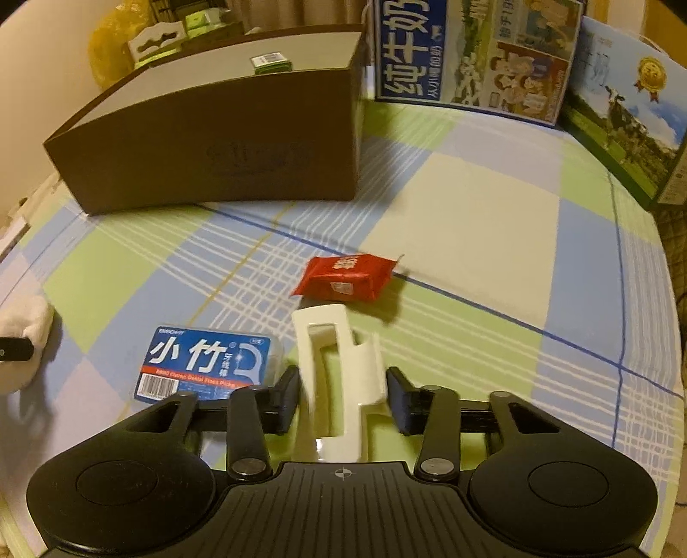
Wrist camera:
camera depth of the surface at (x=132, y=76) (m) ... 0.315
the surface at (x=335, y=47) depth beyond the surface at (x=288, y=220) (m) ... 0.073
the surface at (x=173, y=73)/the surface at (x=287, y=146) closer to camera ... surface at (x=287, y=146)
line length the surface at (x=288, y=220) to the surface at (x=173, y=73) (m) ... 0.374
the surface at (x=503, y=311) depth estimate (m) ... 0.201
the surface at (x=565, y=282) range from camera (m) ... 0.210
